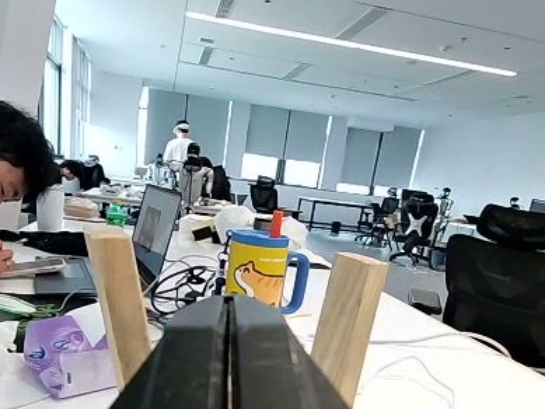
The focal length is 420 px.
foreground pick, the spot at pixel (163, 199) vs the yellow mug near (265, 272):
yellow mug near (265, 272)
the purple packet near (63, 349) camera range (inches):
18
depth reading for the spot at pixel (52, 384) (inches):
18
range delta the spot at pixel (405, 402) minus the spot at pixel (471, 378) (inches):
-5
